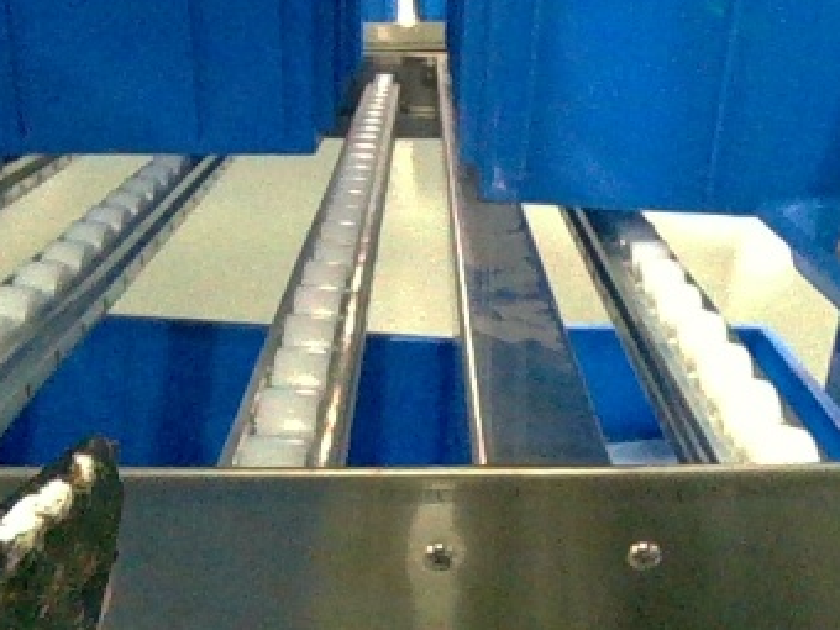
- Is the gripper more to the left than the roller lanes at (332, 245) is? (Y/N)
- N.
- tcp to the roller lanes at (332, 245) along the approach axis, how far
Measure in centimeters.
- 38.9cm or so.
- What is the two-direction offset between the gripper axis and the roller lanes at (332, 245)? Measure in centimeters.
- It's 7.7cm left and 20.9cm down.
